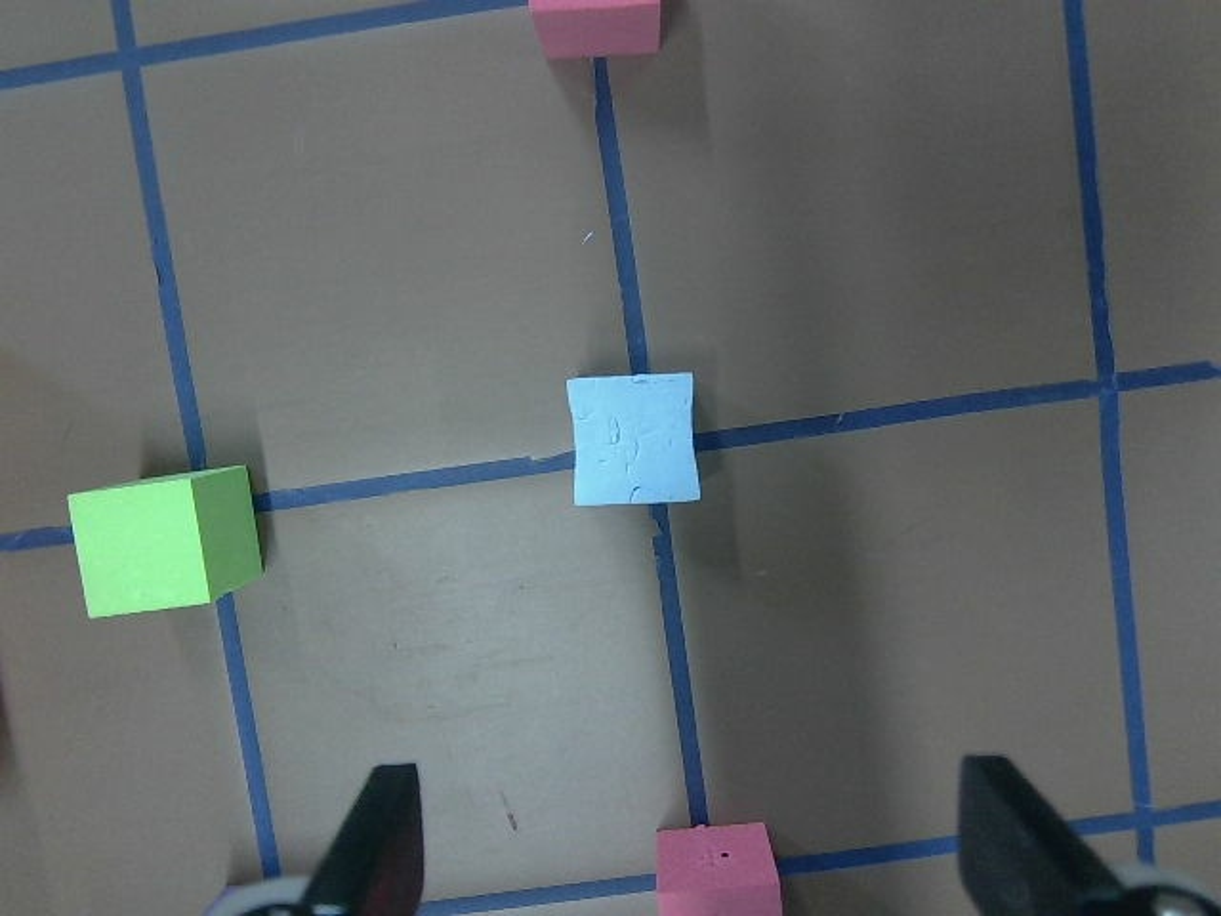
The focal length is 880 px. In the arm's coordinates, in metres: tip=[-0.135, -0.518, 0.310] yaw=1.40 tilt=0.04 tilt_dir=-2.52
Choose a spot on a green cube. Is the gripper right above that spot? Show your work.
Green cube: pixel (163, 542)
Where the gripper would land: (655, 521)
Offset right in the picture ≈ -0.239 m
Offset up in the picture ≈ -0.001 m
Picture right, in the arm's axes = (cos(yaw), sin(yaw)) = (cos(1.40), sin(1.40)) = (0.170, 0.985)
Picture up, in the arm's axes = (-sin(yaw), cos(yaw)) = (-0.985, 0.170)
Move = offset right × picture right + offset up × picture up = -0.239 × (0.170, 0.985) + (-0.001) × (-0.985, 0.170) = (-0.040, -0.236) m
Goal = tip + move = (-0.135, -0.518) + (-0.040, -0.236) = (-0.175, -0.754) m
Length of the move = √((-0.040)² + (-0.236)²) = 0.239 m
Lined up (within 0.02 m)? 0.239 ≥ 0.02, so no
